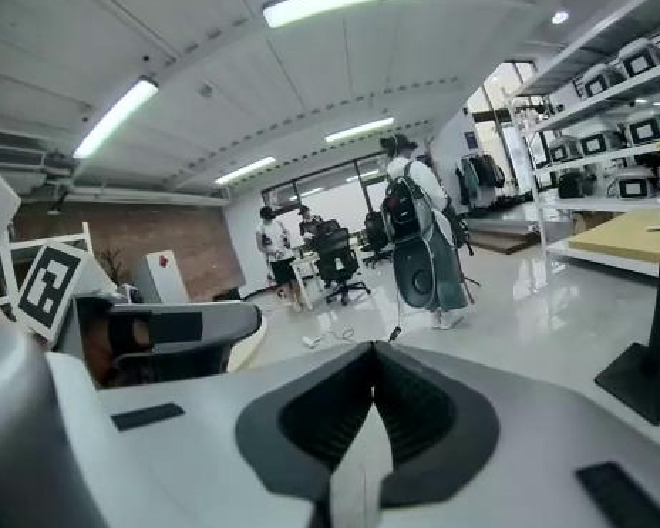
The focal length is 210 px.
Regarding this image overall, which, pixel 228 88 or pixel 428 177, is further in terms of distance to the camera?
pixel 228 88

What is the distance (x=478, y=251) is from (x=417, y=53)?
9.794 ft

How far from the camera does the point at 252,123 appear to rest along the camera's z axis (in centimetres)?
270.5

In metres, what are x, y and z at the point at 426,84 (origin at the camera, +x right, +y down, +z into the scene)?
(1.389, -2.833, 2.475)

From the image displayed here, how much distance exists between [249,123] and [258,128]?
24.0 centimetres

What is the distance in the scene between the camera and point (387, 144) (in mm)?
1476

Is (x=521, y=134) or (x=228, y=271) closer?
(x=521, y=134)

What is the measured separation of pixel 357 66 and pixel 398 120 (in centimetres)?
217.7

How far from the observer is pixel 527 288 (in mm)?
1436

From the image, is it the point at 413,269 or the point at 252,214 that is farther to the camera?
the point at 252,214

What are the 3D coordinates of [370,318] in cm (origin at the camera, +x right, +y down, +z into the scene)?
(42.3, 59.0, 228.2)

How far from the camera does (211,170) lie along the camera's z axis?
11.701ft

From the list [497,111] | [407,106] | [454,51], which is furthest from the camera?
[497,111]

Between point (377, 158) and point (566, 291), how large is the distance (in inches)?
182.56

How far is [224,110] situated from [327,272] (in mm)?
2460

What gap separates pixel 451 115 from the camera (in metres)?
3.328

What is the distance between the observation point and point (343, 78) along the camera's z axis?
215.2 cm

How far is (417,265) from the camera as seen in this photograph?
1.402 m

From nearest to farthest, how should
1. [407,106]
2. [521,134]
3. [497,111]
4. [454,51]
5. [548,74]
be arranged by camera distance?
1. [548,74]
2. [521,134]
3. [454,51]
4. [407,106]
5. [497,111]

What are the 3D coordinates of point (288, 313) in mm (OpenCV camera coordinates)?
(-655, 767, 3376)

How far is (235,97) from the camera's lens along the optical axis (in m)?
2.052

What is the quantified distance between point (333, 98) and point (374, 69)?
75.1cm

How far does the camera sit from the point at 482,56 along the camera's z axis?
5.444 ft
